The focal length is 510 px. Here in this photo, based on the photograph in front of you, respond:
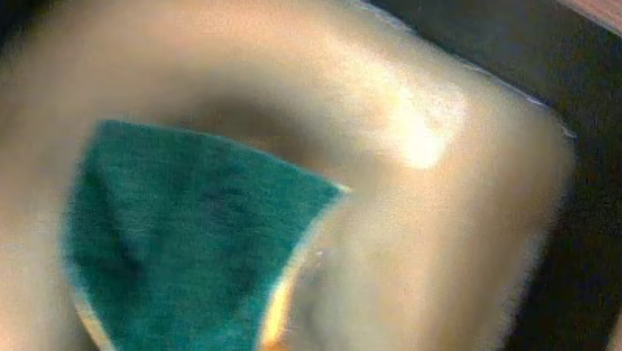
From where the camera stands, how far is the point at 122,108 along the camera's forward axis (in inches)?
6.22

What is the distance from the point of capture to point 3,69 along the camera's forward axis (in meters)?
0.153

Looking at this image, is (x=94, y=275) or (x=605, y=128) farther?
(x=605, y=128)

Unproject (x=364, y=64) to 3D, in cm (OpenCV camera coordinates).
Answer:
(1.7, -3.6, 17.4)

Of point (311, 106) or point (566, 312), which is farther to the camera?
point (311, 106)

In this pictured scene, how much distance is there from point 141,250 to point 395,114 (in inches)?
3.70

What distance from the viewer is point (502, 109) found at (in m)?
0.178

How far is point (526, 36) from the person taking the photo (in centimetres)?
16.2

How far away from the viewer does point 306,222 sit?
13.1 centimetres

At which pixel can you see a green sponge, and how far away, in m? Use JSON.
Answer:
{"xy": [189, 250], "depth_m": 0.123}

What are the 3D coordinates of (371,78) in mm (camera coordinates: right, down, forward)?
(20, -32, 173)

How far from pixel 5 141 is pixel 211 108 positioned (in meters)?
0.064

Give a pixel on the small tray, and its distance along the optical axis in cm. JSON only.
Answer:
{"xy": [618, 170], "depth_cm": 15.8}

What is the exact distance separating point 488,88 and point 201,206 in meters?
0.109

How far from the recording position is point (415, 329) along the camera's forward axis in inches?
6.27

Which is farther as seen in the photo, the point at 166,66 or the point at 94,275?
the point at 166,66

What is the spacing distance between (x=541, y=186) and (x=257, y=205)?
102 millimetres

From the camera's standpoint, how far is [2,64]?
0.498 feet

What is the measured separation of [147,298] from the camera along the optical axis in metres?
0.120
